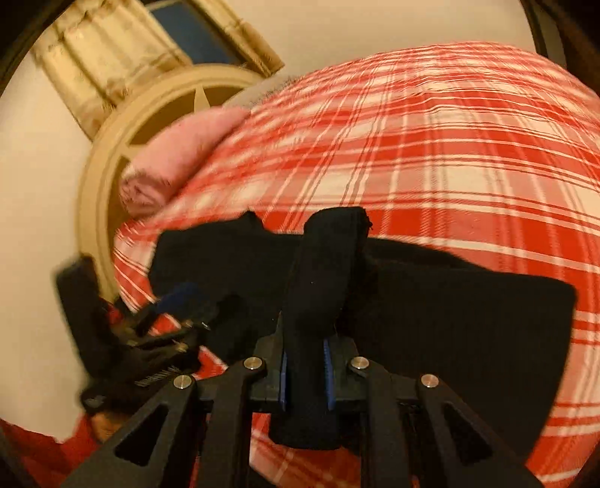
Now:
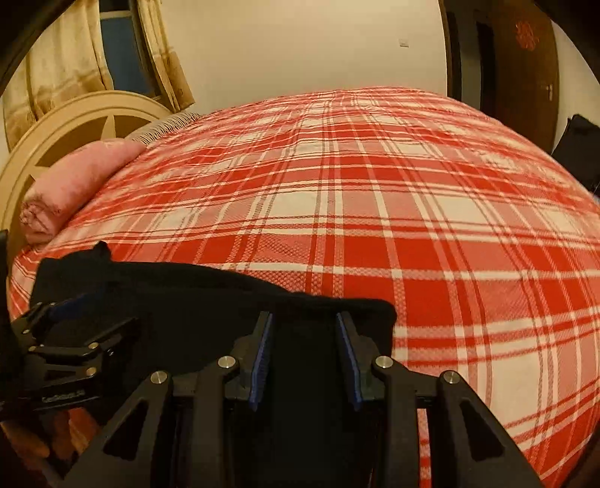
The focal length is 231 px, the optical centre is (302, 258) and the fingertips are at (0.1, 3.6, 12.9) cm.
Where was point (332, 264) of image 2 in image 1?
[518, 247]
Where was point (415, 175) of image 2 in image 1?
[556, 160]
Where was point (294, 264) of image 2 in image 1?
[486, 244]
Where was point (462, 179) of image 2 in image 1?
[589, 170]
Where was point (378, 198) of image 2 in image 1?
[535, 181]
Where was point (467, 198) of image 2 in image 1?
[595, 191]
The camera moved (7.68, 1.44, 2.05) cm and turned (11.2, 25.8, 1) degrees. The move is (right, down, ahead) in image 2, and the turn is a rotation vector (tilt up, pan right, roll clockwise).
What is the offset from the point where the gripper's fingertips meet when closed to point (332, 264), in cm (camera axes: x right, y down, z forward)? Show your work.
Match in image 1: (518, 247)
Lens distortion: too large to triangulate
Depth by eye ≈ 16.1 cm
Right of the camera = (x - centre x) * depth / focal length = (332 - 302) * 16.1 / 231 = 2.1 cm
Down from the camera = (y - centre y) * depth / focal length = (264 - 258) * 16.1 / 231 = 0.4 cm
From the fingertips = (right, down, depth) - fingertips = (2.1, 0.4, 16.1) - (0.1, 3.6, 12.9) = (2.0, -3.2, 3.2) cm
If I closed now, would that point be between the fingertips? no
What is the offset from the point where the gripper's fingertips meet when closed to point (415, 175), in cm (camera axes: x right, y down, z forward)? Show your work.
Match in image 1: (556, 160)
Lens distortion: too large to triangulate
Depth by eye ≈ 23.6 cm
Right of the camera ≈ 13.4 cm
Down from the camera ≈ -9.8 cm
From the fingertips = (right, down, depth) - fingertips = (13.4, -9.8, 23.6) - (0.1, 3.6, 12.9) = (13.3, -13.4, 10.7) cm
If I closed now, would that point be between the fingertips? no
